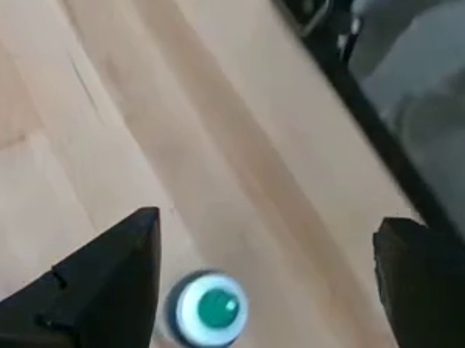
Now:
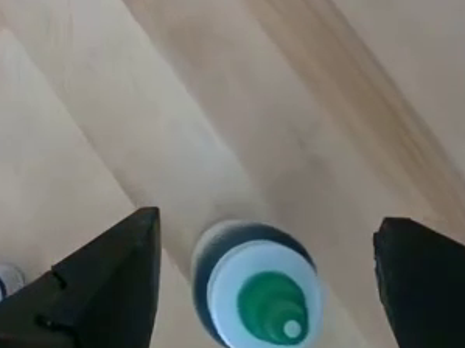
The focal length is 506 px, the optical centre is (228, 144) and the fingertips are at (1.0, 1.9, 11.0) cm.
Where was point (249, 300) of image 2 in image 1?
[204, 308]
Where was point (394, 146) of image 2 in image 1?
[307, 246]
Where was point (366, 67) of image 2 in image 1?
[292, 190]
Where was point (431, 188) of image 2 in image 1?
[332, 279]
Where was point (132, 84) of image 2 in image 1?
[126, 181]
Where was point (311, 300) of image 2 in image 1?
[240, 315]
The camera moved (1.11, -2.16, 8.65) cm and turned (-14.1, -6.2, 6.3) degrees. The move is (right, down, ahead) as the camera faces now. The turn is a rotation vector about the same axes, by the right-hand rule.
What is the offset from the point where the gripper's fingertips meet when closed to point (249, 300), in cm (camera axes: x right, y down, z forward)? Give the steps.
Match in image 1: (204, 308)
Lens distortion: small
Without the rotation = (204, 308) rotated by (14.1, 6.2, -6.3) degrees = (269, 177)
Disparity in y = 177 - 300 = -123 px
Pixels from centre = 177 - 144 = 33 px
Depth = (focal length * move down - pixels from centre * move ahead) / disparity = (506 * (-2.16) - 33 * 8.65) / (-123) = (-1092.96 - 285.45) / (-123) = -1378.41 / (-123) = 11.2 cm
Right of the camera = (x - centre x) * depth / focal length = (249 - 228) * 11.2 / 506 = 0.5 cm
Down from the camera = (y - centre y) * depth / focal length = (300 - 144) * 11.2 / 506 = 3.5 cm
From the fingertips = (right, down, depth) - fingertips = (0.5, 3.5, 11.2) - (1.0, 1.9, 11.0) = (-0.5, 1.6, 0.2) cm
Between the fingers? maybe
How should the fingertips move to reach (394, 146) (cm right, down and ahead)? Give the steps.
Match in image 1: (307, 246)
Lens distortion: small
Without the rotation = (307, 246) rotated by (14.1, 6.2, -6.3) degrees = (367, 109)
Disparity in y = 109 - 146 = -37 px
Pixels from centre = 109 - 144 = -35 px
Depth = (focal length * move down - pixels from centre * move ahead) / disparity = (506 * (-2.16) - (-35) * 8.65) / (-37) = (-1092.96 - (-302.75)) / (-37) = -790.21 / (-37) = 21.4 cm
Right of the camera = (x - centre x) * depth / focal length = (394 - 228) * 21.4 / 506 = 7.0 cm
Down from the camera = (y - centre y) * depth / focal length = (146 - 144) * 21.4 / 506 = 0.1 cm
From the fingertips = (right, down, depth) - fingertips = (7.0, 0.1, 21.4) - (1.0, 1.9, 11.0) = (6.0, -1.8, 10.4) cm
Between the fingers? no
